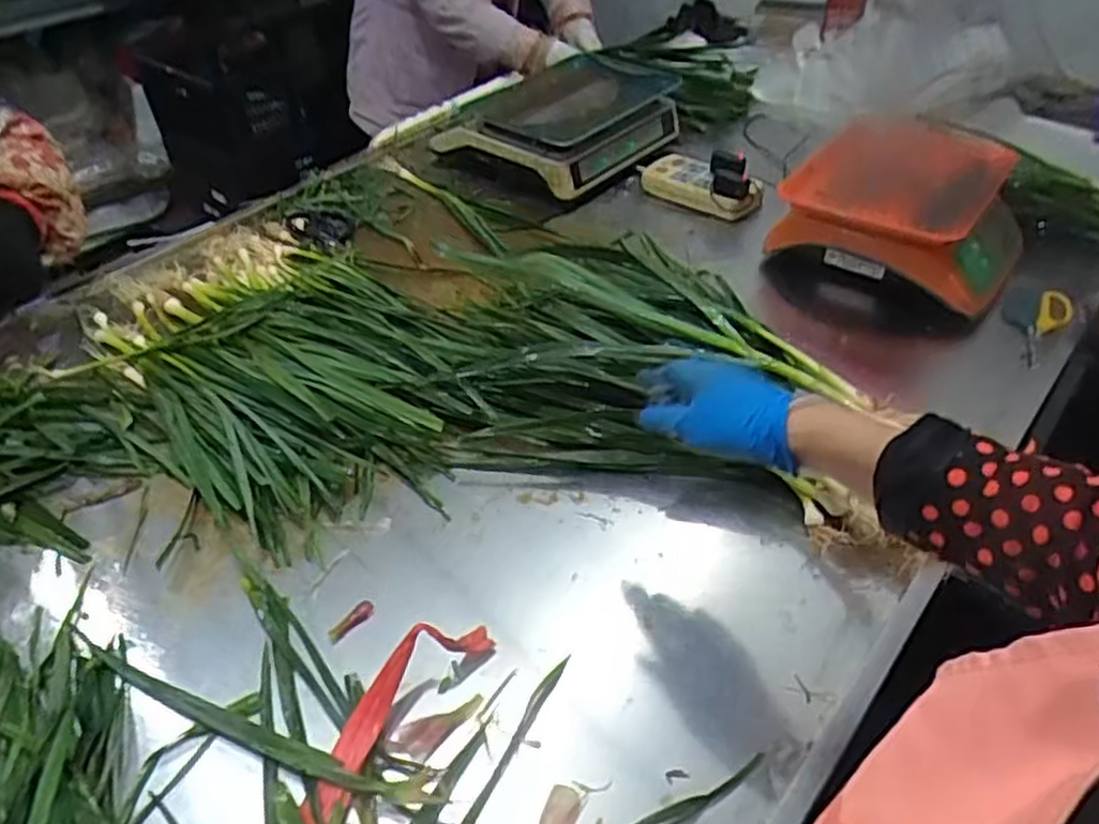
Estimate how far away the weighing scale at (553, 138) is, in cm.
125.4
